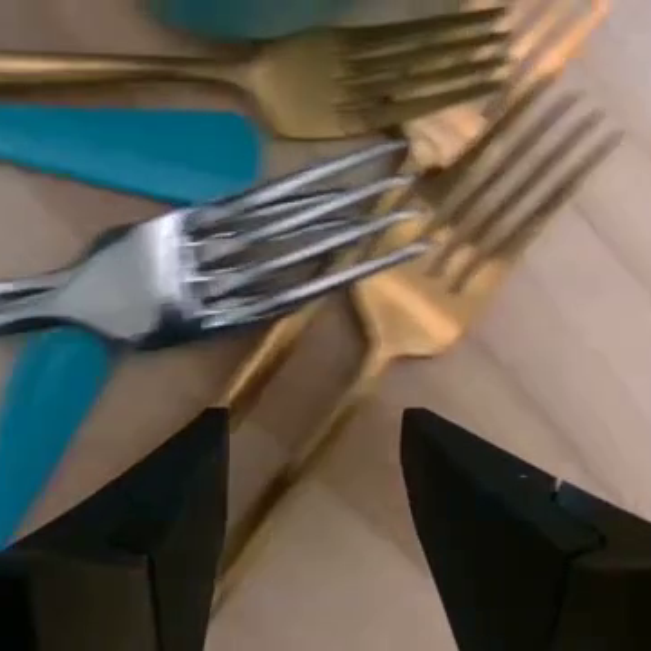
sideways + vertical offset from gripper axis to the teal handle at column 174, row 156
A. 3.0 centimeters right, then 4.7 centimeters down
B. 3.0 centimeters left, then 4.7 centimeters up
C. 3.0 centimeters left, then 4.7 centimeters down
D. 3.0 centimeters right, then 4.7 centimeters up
B.
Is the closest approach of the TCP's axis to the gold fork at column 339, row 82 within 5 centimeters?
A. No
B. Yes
A.
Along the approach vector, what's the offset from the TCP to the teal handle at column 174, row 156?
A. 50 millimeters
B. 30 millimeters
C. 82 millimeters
B.
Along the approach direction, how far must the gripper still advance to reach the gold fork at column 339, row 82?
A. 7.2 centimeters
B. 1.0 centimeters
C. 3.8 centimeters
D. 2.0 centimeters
C.
